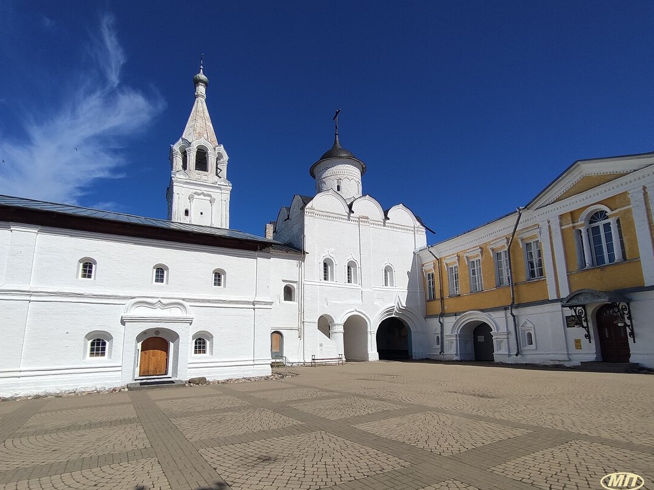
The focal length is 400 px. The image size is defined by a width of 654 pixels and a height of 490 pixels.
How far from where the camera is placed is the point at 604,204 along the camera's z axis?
18.5 metres

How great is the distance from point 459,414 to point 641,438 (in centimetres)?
304

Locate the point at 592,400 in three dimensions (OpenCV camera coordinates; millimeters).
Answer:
(6408, 3751, 9827)

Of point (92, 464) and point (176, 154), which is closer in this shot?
point (92, 464)

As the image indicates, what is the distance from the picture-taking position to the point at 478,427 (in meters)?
7.20

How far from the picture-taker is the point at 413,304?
29603 mm

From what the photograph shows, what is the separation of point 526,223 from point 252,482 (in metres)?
21.6

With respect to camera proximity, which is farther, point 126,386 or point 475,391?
point 126,386

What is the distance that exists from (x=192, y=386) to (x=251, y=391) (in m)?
3.24

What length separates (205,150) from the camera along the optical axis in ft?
109

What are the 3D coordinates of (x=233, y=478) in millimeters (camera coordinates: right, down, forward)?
(-1177, 2919, 4944)

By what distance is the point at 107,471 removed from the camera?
209 inches

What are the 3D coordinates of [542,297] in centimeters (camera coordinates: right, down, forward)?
(1104, 272, 2083)

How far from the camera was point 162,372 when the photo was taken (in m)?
15.7

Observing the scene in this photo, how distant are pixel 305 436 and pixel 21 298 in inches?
469

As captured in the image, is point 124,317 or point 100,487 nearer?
point 100,487

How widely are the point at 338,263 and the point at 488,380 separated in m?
14.6

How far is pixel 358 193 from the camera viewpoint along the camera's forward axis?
3417 cm

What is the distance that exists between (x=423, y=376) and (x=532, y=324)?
8.08 metres

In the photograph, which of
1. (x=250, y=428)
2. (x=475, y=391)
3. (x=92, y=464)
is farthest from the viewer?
(x=475, y=391)

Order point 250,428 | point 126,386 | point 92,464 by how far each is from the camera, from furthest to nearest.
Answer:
point 126,386 > point 250,428 > point 92,464

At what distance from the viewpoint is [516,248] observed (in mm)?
22957

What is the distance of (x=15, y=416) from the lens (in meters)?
9.62
